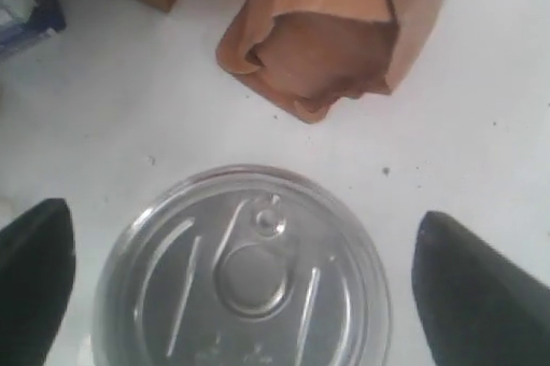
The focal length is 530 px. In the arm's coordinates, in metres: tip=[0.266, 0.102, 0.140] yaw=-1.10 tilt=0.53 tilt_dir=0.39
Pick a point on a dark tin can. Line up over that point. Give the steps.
Dark tin can: pixel (244, 286)
Spot straight below the gripper: (245, 259)
Offset right in the picture ≈ 0.000 m
Offset up in the picture ≈ -0.007 m
Picture right, in the arm's axes = (cos(yaw), sin(yaw)) = (cos(-1.10), sin(-1.10)) = (0.454, -0.891)
Picture up, in the arm's axes = (-sin(yaw), cos(yaw)) = (0.891, 0.454)
Move = offset right × picture right + offset up × picture up = 0.000 × (0.454, -0.891) + (-0.007) × (0.891, 0.454) = (-0.006, -0.003) m
New position = tip + move = (0.266, 0.102) + (-0.006, -0.003) = (0.260, 0.099) m
Distance to move = √((-0.006)² + (-0.003)²) = 0.007 m
Lined up already (within 0.02 m)? 0.007 < 0.02, so yes
